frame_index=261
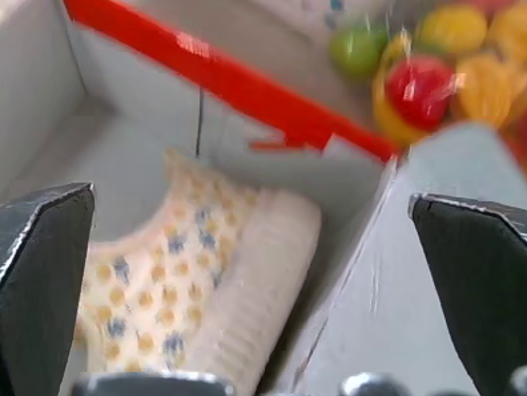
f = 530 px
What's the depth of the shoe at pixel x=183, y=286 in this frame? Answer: about 8.4 inches
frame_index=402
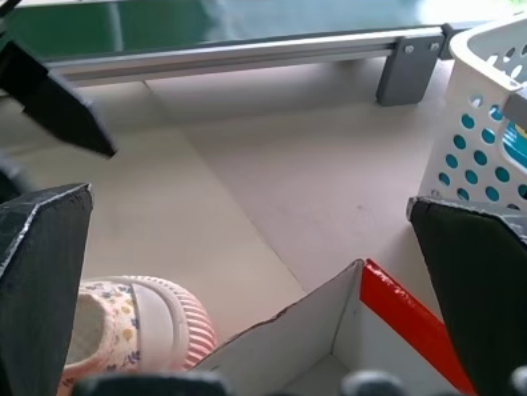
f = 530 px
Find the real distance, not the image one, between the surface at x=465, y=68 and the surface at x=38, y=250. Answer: about 10.0 inches
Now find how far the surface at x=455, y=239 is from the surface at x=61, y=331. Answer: about 2.6 inches
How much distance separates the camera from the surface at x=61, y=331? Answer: about 3.2 inches
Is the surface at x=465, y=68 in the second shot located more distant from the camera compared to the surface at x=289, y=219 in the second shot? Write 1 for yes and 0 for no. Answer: 0
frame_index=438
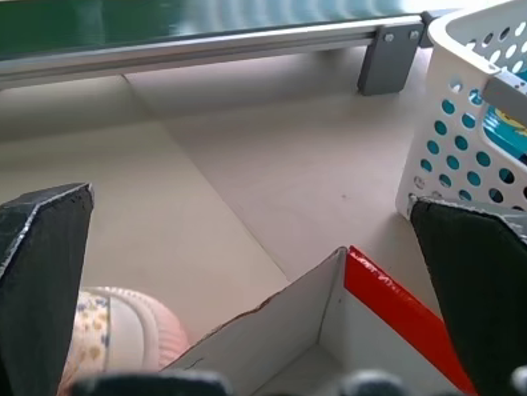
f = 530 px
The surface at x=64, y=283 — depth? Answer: about 3.2 inches
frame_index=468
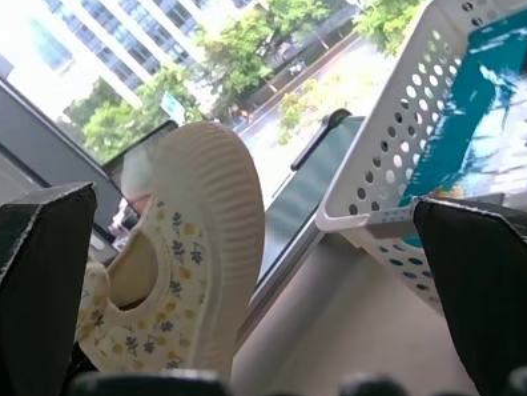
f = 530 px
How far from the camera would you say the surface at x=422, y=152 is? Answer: about 15.7 inches
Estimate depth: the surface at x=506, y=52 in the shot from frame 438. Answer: about 13.4 inches
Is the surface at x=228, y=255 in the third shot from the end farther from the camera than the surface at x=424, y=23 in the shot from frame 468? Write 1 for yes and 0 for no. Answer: 0
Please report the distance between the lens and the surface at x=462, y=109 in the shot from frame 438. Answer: about 11.0 inches
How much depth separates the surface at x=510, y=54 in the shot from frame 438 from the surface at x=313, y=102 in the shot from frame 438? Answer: about 4.5 inches
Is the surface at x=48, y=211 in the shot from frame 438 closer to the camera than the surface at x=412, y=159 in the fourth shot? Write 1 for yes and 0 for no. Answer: 1
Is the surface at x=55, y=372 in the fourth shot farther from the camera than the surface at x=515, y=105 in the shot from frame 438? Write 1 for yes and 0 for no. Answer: 0
